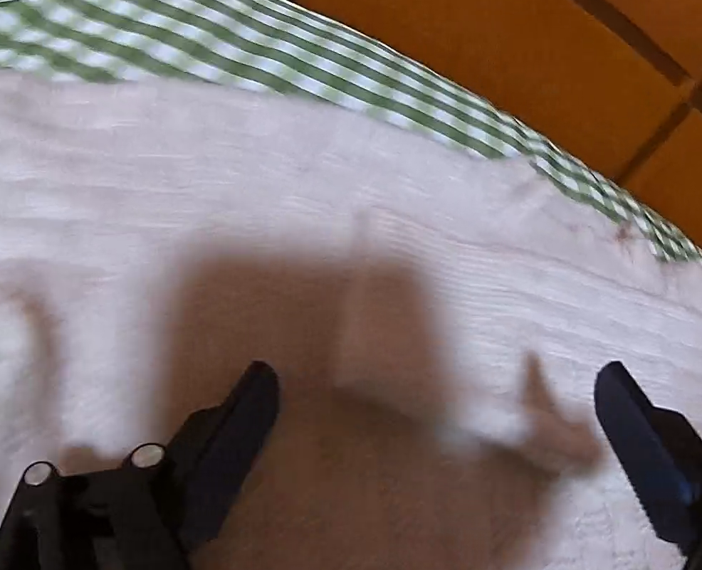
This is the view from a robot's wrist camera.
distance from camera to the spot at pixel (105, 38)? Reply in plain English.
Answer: Seen from the camera, the spot at pixel (105, 38) lies at a depth of 19.6cm.
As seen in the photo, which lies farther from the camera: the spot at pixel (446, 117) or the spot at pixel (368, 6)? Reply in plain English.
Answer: Measured from the camera, the farther of the spot at pixel (446, 117) and the spot at pixel (368, 6) is the spot at pixel (368, 6).
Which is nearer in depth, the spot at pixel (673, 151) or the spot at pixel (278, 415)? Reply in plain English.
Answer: In the comparison between the spot at pixel (673, 151) and the spot at pixel (278, 415), the closer to the camera is the spot at pixel (278, 415).
